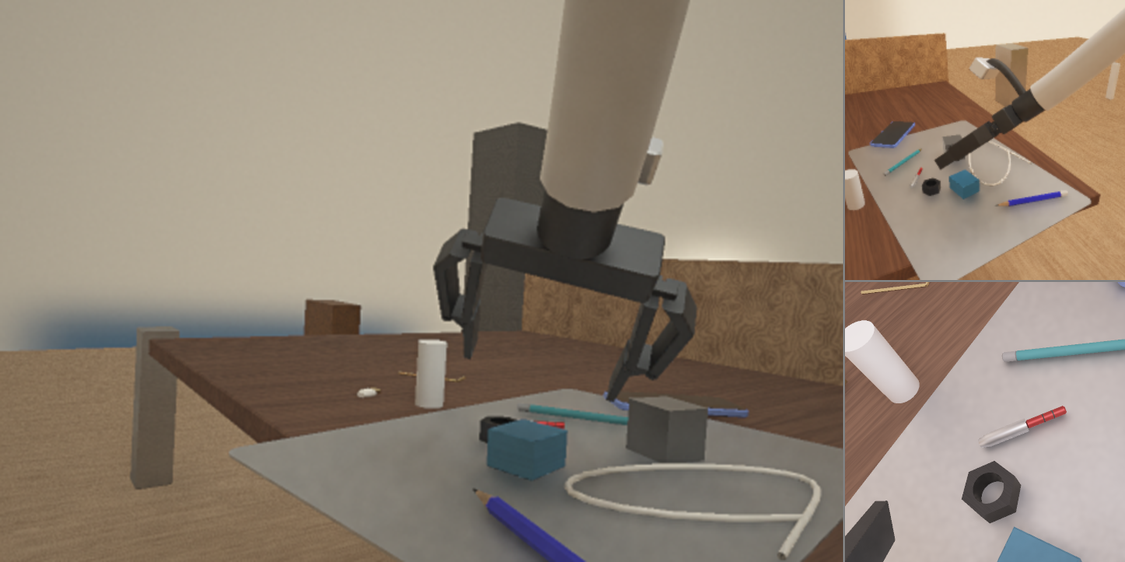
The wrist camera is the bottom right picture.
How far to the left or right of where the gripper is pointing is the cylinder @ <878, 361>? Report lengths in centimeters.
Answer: Close to 10.4 centimeters left.
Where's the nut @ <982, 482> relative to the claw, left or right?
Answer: I'd say left.
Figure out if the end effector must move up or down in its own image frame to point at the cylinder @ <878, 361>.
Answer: It has to go up to point at the cylinder @ <878, 361>.
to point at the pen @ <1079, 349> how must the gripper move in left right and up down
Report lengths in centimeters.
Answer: Go 4.7 centimeters right and 5.4 centimeters up.
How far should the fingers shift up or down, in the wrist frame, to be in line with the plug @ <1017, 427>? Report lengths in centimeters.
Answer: Shift 0.5 centimeters up to line up.
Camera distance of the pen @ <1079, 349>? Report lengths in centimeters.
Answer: Looks like 27.1 centimeters.
